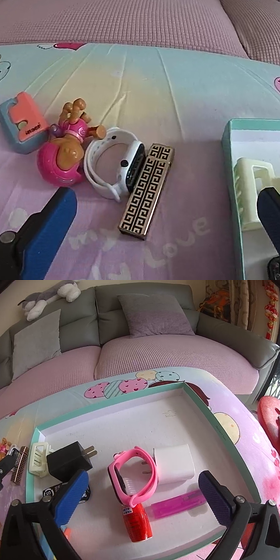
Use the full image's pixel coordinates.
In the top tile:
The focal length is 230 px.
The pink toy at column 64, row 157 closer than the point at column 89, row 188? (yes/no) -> yes
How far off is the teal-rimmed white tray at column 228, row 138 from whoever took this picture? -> 175 millimeters
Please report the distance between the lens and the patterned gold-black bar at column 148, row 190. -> 169 millimeters
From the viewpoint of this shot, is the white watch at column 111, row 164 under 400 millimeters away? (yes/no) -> yes
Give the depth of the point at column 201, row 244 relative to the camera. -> 153 millimeters
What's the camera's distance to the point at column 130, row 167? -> 165 millimeters
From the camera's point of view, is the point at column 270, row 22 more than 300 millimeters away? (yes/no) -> yes
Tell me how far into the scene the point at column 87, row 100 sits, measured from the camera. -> 240 millimeters
